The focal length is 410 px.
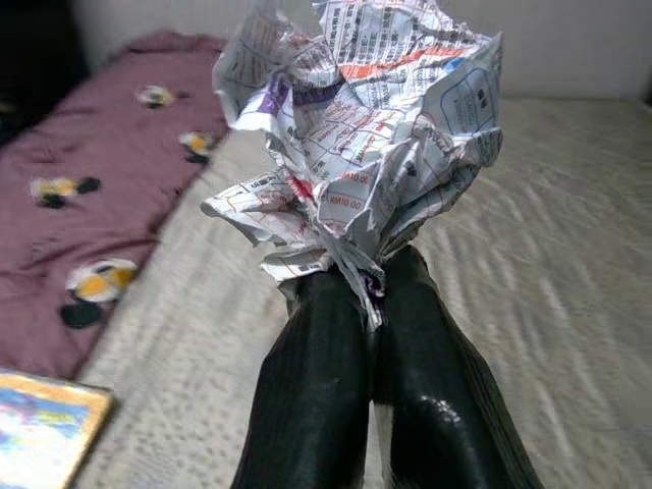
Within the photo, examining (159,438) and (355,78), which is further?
(159,438)

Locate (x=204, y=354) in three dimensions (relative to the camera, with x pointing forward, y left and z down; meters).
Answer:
(0.539, 0.158, 0.146)

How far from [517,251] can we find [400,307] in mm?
711

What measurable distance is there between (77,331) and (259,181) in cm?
55.8

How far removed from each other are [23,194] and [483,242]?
0.858 m

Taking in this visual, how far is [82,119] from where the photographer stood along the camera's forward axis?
3.355ft

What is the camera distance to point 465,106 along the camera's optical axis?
0.315 ft

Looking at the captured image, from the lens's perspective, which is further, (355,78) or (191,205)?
(191,205)

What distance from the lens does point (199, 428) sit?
46.1 centimetres

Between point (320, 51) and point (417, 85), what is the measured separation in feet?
0.096

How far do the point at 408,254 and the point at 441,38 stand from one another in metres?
0.060

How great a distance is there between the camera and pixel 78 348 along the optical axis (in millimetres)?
529

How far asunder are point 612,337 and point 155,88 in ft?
3.821

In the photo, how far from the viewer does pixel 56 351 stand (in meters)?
0.512

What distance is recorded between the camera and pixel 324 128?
10.4 cm

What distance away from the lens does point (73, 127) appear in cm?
99.1

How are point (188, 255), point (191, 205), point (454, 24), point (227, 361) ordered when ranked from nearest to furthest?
point (454, 24), point (227, 361), point (188, 255), point (191, 205)

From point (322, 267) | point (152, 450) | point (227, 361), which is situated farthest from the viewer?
point (227, 361)

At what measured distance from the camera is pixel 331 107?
4.35 inches

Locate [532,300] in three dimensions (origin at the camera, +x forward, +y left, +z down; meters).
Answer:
(0.618, -0.305, 0.088)

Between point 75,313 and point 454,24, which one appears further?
point 75,313

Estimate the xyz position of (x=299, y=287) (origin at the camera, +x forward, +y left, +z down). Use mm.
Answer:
(81, 5, 9)

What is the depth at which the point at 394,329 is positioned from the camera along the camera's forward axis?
66 mm
